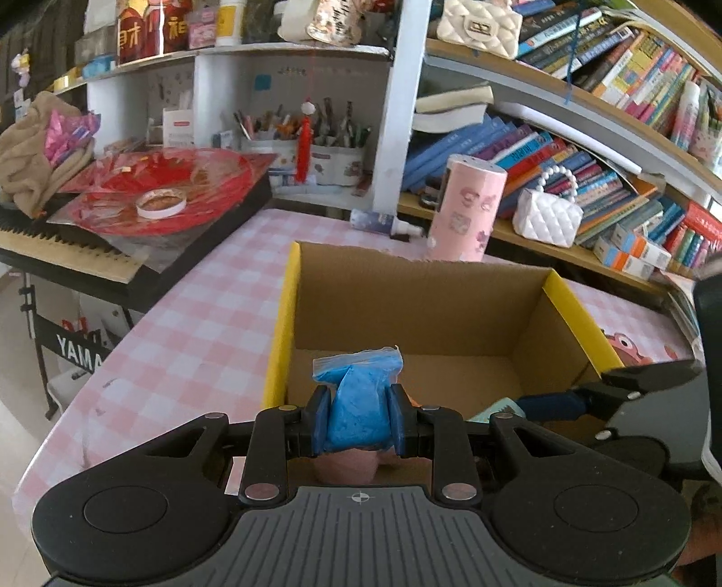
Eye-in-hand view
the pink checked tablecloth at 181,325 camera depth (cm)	33
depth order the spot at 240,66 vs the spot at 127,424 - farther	spot at 240,66
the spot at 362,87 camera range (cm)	66
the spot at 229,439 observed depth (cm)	9
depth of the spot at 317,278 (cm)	27
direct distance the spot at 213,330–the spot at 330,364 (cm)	22
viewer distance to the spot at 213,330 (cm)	33
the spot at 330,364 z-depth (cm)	15
